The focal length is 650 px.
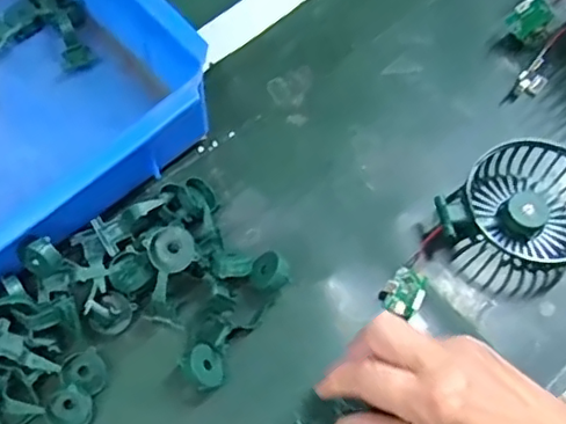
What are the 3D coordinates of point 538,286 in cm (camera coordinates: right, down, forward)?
(17.2, 5.2, 46.0)

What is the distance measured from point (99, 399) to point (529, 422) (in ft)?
0.817

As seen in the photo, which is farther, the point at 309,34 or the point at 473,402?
the point at 309,34

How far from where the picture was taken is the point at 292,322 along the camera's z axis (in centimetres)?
43.2

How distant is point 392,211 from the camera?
469mm

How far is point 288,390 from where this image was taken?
419mm

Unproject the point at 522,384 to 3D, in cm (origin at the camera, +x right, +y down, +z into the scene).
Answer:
(12.9, 9.4, 36.3)

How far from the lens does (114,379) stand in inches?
15.99

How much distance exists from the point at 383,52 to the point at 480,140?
0.343 ft

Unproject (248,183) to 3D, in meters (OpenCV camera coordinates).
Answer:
(-0.026, -0.020, 0.483)

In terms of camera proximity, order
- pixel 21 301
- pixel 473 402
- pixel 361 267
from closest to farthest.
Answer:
pixel 473 402 < pixel 21 301 < pixel 361 267

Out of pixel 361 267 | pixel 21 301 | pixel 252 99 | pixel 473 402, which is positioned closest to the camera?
pixel 473 402

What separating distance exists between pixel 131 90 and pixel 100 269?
0.148 m

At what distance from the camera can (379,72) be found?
53.2cm

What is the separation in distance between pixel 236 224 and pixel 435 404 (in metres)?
0.193

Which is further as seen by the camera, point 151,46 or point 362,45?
point 362,45

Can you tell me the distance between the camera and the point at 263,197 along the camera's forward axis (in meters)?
0.476

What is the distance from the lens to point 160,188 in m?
0.451

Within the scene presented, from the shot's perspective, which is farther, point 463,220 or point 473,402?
point 463,220

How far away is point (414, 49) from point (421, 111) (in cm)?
5.7

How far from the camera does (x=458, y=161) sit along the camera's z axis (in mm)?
499

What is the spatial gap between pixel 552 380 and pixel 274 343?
177mm

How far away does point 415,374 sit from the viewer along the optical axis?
1.160ft
